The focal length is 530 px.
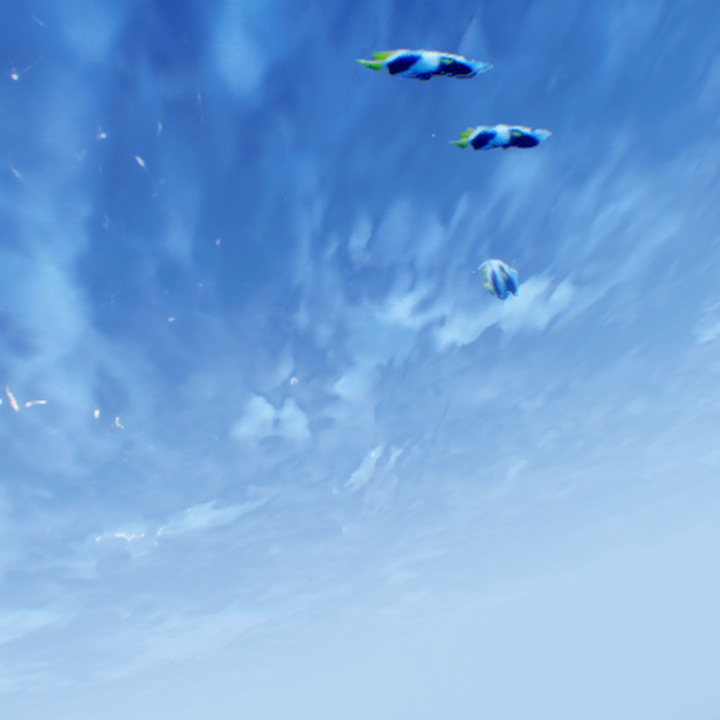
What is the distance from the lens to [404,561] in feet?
120

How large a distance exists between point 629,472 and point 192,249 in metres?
33.0

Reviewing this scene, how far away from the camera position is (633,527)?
1989 inches

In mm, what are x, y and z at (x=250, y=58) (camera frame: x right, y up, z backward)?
(-1732, 4771, -7747)

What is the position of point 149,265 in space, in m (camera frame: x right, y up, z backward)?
(-4.35, 1.97, -10.43)

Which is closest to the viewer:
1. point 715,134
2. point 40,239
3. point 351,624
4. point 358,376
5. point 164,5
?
point 164,5

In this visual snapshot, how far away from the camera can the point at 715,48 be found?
10.6 m

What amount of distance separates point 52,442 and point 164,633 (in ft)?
77.4

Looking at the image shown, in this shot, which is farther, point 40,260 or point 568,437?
point 568,437

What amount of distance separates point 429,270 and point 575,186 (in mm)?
3898

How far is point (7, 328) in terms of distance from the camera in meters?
10.6

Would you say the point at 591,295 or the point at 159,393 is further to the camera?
the point at 591,295

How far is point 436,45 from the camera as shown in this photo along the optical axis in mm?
8578

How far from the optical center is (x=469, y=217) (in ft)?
40.3

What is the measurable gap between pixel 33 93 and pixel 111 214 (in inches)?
96.0

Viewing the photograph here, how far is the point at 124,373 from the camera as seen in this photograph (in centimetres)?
1290

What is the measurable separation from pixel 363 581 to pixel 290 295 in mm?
29715

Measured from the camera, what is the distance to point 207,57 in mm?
7518

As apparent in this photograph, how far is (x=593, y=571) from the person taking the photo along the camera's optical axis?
6571cm

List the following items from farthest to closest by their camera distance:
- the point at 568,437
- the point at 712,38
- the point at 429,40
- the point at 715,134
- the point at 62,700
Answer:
the point at 62,700
the point at 568,437
the point at 715,134
the point at 712,38
the point at 429,40

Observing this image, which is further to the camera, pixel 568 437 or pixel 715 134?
pixel 568 437

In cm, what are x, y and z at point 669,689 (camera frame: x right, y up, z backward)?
(4368, -4619, -8588)

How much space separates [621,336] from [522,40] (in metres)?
13.3
